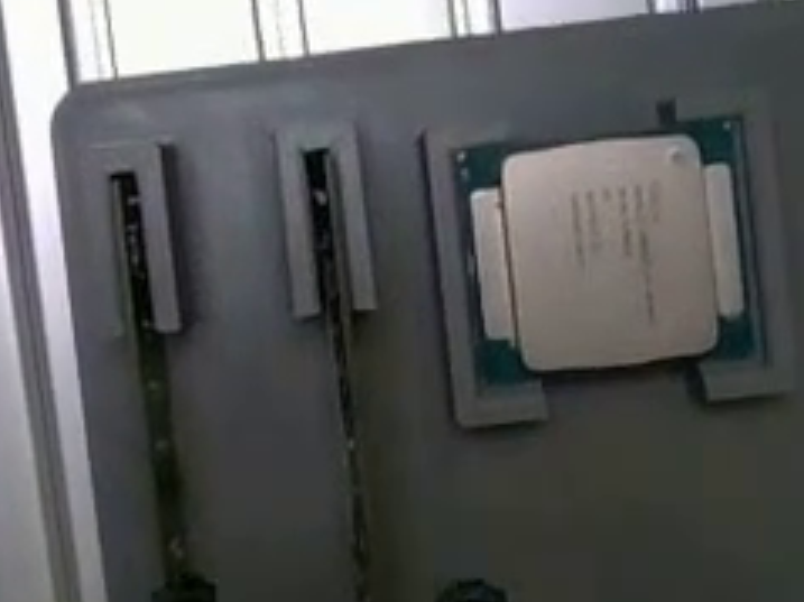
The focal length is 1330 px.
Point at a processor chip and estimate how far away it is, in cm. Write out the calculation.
Position in the image: (603, 220)
Opposite edges: (596, 141), (624, 364)
Size in the image = sqrt((624 - 596)^2 + (364 - 141)^2) = 225 px
Real size ≈ 4.2 cm
Distance from the camera = focal length * real size / size in the image = 1330 * 4.2 / 225 = 24.8 cm
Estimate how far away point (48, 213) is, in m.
0.271
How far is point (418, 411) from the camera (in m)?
0.262
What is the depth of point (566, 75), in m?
0.260
